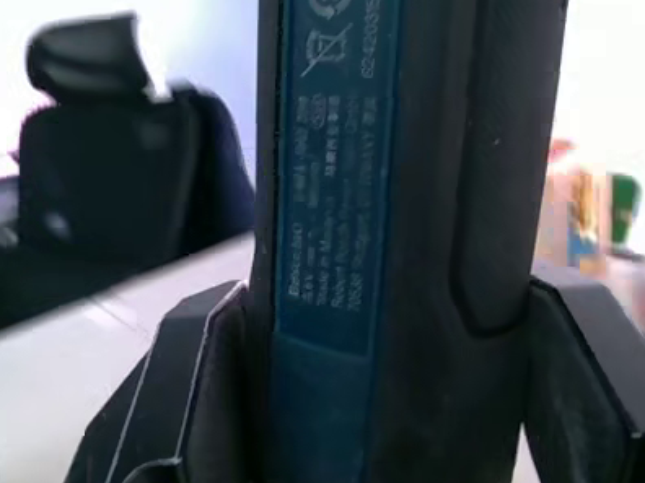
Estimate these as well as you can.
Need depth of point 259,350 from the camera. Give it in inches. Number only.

3.1

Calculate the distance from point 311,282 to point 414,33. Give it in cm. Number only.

2.9

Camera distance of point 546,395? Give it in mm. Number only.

76

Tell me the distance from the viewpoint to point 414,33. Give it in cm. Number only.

6.5

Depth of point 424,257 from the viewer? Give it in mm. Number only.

70

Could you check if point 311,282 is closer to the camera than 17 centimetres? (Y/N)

Y

